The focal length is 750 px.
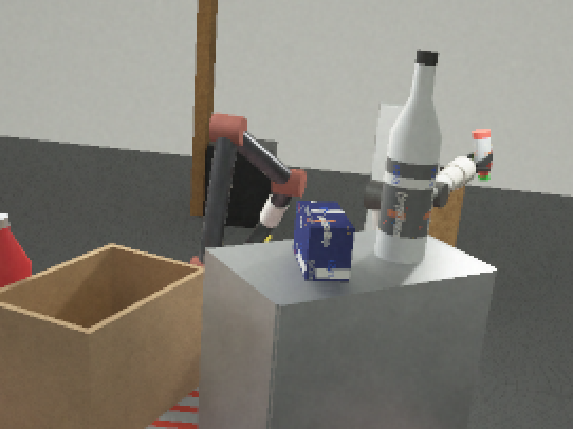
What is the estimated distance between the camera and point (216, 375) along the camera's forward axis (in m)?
1.099

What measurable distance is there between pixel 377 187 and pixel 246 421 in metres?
0.607

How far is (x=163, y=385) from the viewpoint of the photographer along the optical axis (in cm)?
122.4

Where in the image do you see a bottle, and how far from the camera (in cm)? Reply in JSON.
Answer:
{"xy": [411, 172], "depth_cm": 106.2}

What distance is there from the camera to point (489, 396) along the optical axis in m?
2.702

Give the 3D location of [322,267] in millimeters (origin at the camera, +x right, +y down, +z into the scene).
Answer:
(49, 72, 1003)

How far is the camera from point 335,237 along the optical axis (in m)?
0.993

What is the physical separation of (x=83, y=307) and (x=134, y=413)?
0.236 m

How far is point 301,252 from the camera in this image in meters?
1.046

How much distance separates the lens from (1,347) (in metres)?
1.107

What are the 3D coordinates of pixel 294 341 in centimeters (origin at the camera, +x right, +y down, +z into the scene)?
(1.1, 16.2, 95.0)

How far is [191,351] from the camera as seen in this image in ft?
4.216

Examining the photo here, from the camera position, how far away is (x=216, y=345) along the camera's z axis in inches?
42.90

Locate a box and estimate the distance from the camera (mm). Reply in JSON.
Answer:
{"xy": [322, 241], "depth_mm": 992}
